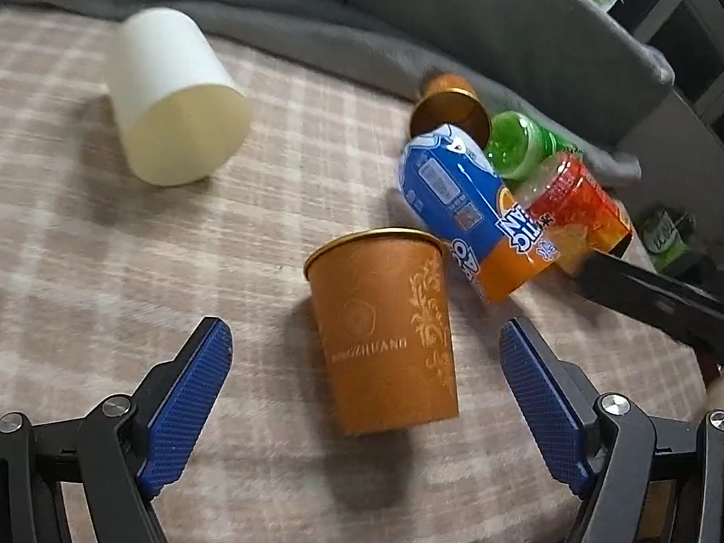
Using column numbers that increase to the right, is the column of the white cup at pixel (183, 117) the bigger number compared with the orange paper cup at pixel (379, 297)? no
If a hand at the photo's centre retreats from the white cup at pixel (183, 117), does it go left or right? right
